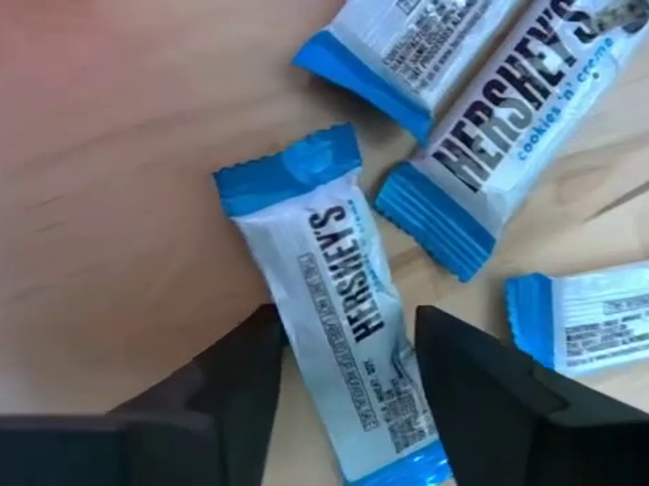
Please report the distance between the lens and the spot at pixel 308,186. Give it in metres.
0.093 metres

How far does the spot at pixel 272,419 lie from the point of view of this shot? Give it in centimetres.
9.2 centimetres

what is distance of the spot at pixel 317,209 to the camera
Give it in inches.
3.7 inches

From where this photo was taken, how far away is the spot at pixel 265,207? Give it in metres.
0.091 metres

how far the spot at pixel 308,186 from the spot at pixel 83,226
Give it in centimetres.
4.9 centimetres

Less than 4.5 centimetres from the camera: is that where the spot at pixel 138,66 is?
No

